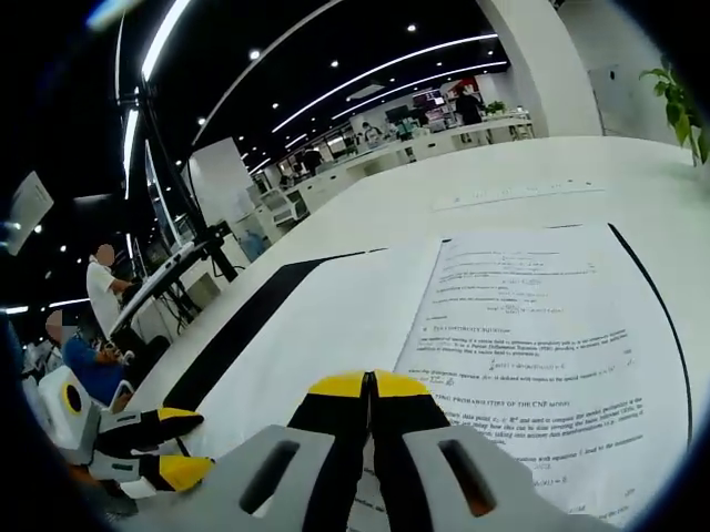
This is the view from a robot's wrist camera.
What's the camera depth reading for the surface at [531, 402]? [centimeters] Reply in plain English.
The camera is 7.4 cm from the surface at [531, 402].
Let me know the depth of the printed sheet @ [533, 321]. [centimeters] Reply in plain English.
The depth is 10.8 cm.
which one closer to camera, the surface at [402, 398] or the surface at [470, 330]? Reply in plain English.
Should be the surface at [402, 398].
Is it the case that the surface at [310, 286] is closer to the camera than the surface at [292, 327]? (Y/N)
N.
Please estimate how far the printed sheet @ [533, 321] lies from the surface at [269, 460]. [centimeters] Reply in plain English.
Around 14.1 cm.
